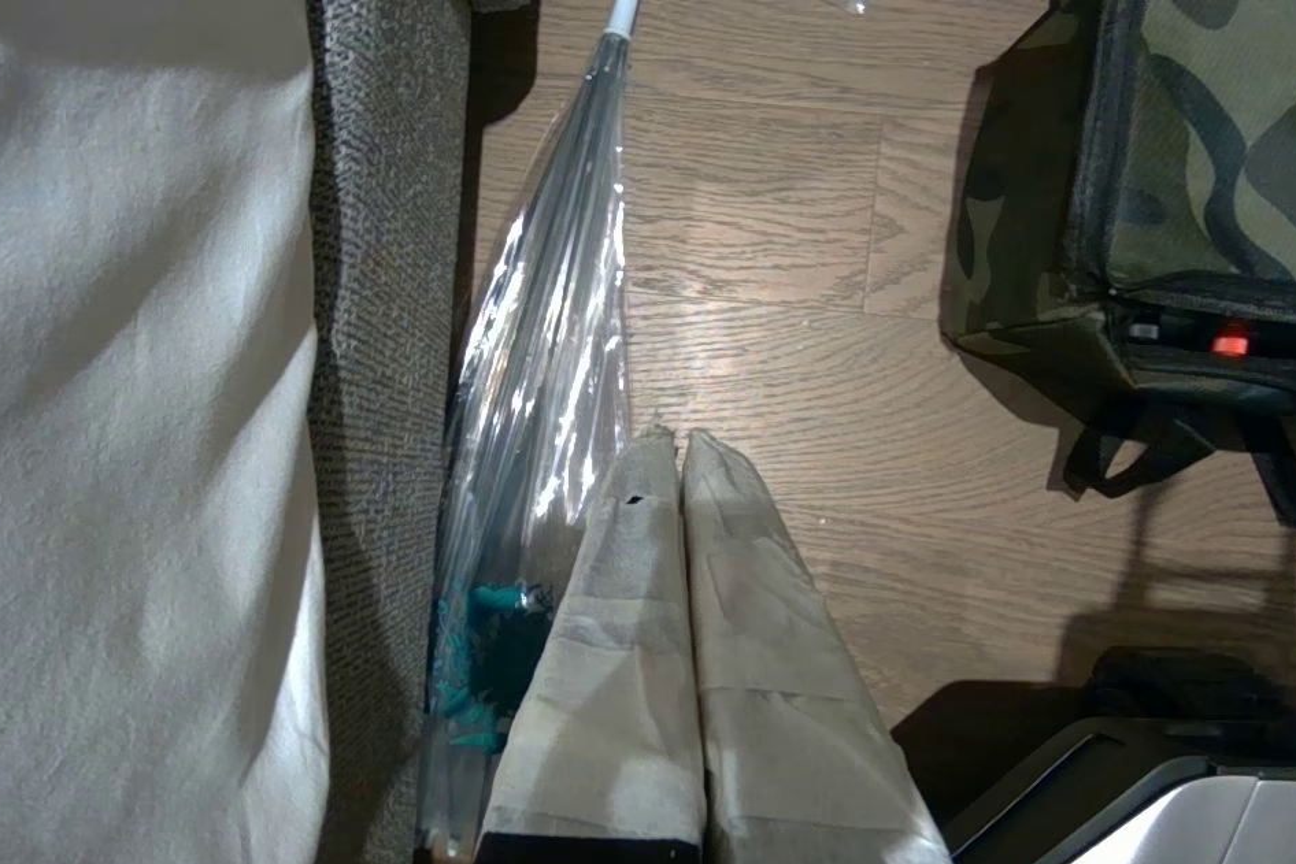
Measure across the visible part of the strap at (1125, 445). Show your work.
Real size ~ 9.6 cm
Endpoints: (1063, 468), (1201, 418)
Size in the image = sqrt((1201 - 1063)**2 + (468 - 418)**2) = 147 px
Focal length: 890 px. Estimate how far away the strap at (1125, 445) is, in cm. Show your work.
Depth = focal length * real size / size in the image = 890 * 9.6 / 147 = 58.1 cm
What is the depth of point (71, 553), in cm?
16.7
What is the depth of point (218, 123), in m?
0.212
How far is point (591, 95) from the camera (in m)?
0.582
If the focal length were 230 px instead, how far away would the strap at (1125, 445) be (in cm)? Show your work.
Depth = focal length * real size / size in the image = 230 * 9.6 / 147 = 15.0 cm
